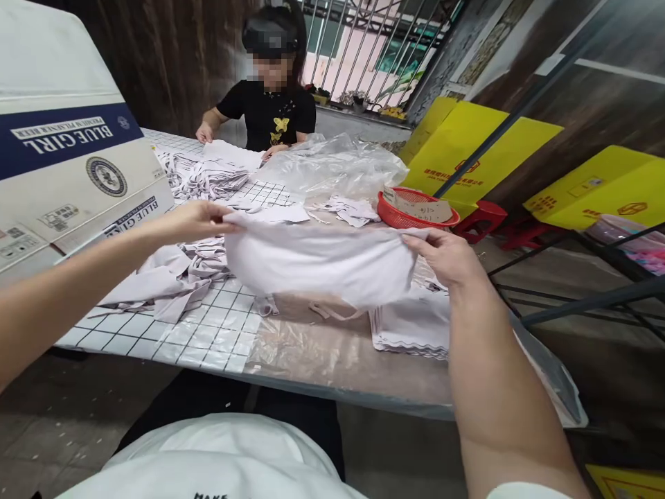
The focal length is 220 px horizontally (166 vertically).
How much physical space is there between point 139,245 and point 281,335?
12.32 inches

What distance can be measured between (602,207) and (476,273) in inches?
95.25

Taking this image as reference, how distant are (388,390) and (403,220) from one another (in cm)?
67.7

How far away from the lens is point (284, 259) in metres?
0.33

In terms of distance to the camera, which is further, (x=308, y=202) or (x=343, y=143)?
(x=343, y=143)

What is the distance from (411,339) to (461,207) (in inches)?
75.97

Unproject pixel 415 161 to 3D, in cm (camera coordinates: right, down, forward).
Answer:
(56.2, -80.9, 162.9)

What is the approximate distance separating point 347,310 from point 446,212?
0.71 m

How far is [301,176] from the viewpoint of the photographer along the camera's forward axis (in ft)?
3.06

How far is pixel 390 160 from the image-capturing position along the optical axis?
36.31 inches

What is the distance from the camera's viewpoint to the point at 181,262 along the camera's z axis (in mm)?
398

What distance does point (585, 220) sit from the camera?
198.0 cm

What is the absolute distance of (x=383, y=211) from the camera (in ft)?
2.80

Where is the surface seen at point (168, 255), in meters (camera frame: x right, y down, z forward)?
(-0.318, 0.016, 0.386)

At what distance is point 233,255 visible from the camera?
1.105 ft

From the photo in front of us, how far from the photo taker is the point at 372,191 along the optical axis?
37.03 inches

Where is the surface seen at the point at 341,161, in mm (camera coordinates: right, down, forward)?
(31, -477, 912)

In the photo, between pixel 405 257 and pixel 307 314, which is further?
pixel 307 314

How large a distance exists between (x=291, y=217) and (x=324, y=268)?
1.349 feet

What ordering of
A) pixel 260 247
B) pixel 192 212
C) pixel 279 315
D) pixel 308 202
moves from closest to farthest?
pixel 192 212 < pixel 260 247 < pixel 279 315 < pixel 308 202

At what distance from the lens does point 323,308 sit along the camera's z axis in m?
0.47

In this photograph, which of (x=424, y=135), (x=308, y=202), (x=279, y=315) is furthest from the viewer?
(x=424, y=135)

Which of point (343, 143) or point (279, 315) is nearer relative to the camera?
point (279, 315)
